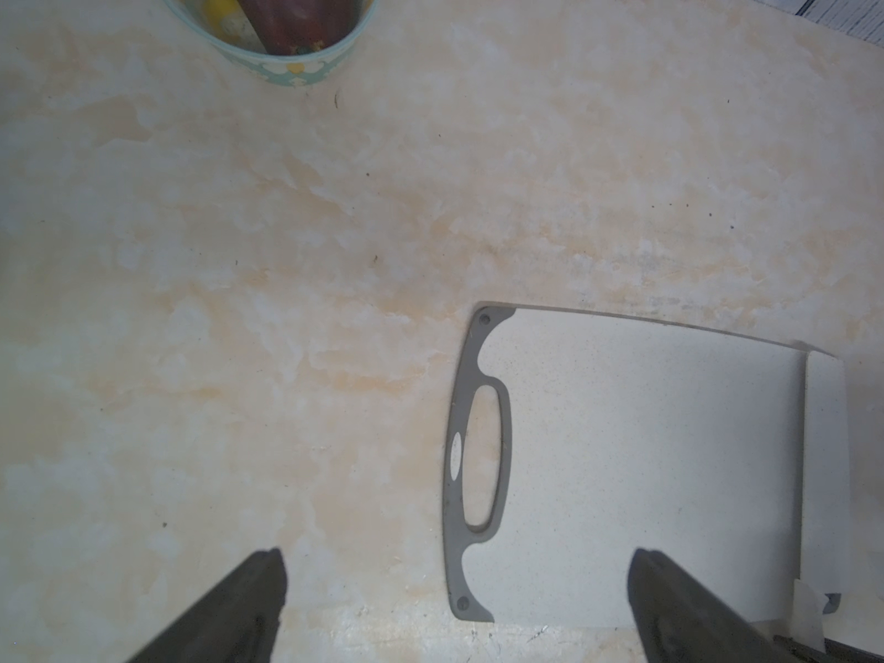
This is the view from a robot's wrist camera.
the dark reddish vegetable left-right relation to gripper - Left
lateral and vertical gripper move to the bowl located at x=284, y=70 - Left by 0.087 meters, up by 0.122 meters
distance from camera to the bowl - 0.204 meters
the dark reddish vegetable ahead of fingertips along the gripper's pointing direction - 0.186 meters
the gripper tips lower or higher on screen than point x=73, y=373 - Lower
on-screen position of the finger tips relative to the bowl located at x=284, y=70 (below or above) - Below
